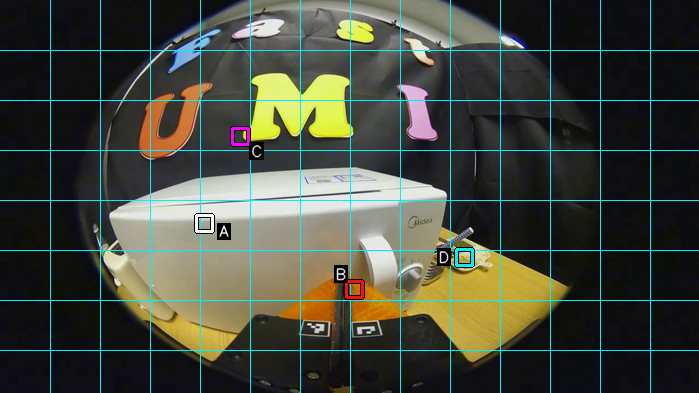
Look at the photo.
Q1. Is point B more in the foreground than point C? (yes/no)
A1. Yes.

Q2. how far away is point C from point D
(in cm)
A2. Point D and point C sit about 72.6 centimeters from each other.

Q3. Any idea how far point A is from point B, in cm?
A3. The 3D distance between point A and point B comes to 12.1 centimeters.

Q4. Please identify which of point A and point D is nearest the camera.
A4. Between point A and point D, the one that comes first in depth is point A.

